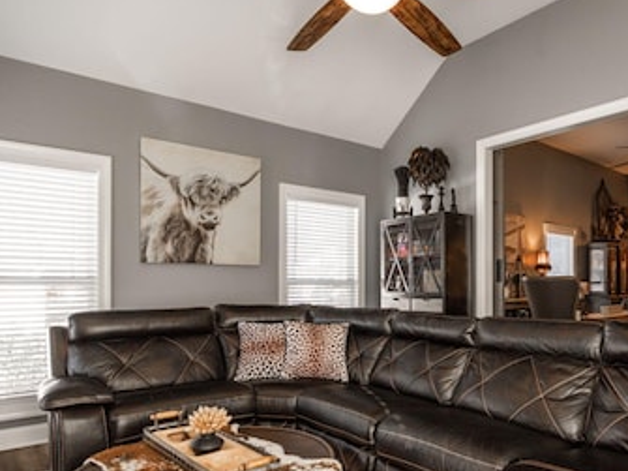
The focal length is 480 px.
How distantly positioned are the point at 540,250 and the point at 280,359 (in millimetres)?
4195

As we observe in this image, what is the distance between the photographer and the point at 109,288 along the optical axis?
14.0 ft

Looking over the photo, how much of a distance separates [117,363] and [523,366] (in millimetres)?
2652

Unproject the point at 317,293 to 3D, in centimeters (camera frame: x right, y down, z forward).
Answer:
(9, 66, 531)

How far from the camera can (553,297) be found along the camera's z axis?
390cm

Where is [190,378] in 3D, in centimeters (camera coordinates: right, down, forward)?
(-84, 104, 354)

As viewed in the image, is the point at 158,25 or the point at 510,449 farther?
the point at 158,25

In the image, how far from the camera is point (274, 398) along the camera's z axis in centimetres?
310

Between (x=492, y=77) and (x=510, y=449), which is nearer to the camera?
(x=510, y=449)

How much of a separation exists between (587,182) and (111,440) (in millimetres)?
7005

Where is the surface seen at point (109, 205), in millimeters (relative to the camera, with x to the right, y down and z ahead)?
(-1585, -206, 4308)

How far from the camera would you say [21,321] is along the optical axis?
3.98 m

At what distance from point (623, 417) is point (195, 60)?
4.13 metres

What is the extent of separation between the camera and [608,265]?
6.39m

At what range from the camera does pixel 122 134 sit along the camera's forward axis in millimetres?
4434

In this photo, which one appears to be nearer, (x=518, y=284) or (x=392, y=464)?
(x=392, y=464)

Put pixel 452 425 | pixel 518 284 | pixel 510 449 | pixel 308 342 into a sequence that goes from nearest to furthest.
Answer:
pixel 510 449 → pixel 452 425 → pixel 308 342 → pixel 518 284

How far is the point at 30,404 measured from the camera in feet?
12.8

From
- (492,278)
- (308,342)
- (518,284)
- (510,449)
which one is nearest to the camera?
(510,449)

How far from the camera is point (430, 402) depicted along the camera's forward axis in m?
2.63

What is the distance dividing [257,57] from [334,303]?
2.58 m

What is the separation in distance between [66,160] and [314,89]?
2.20 metres

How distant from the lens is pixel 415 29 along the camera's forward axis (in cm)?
311
